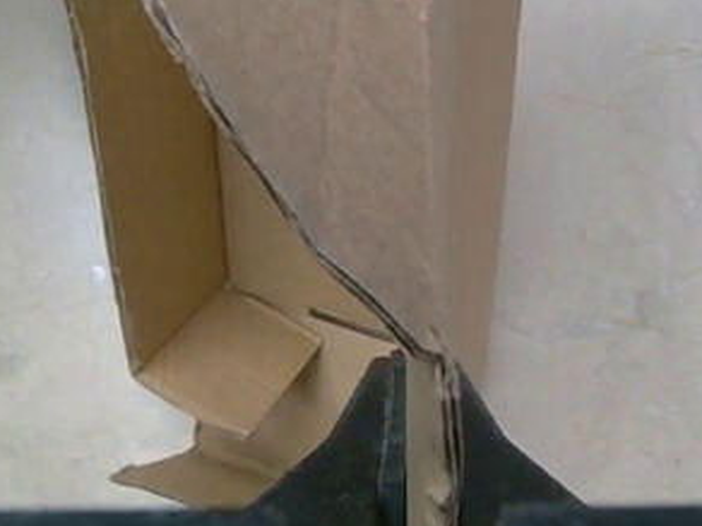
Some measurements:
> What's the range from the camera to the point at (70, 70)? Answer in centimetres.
38.3
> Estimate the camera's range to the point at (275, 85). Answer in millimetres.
110
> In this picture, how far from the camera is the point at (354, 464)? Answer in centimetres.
10.2
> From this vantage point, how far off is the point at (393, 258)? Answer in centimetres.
10.6
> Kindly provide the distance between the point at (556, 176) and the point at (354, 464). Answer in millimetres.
241
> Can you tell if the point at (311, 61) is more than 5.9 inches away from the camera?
No.
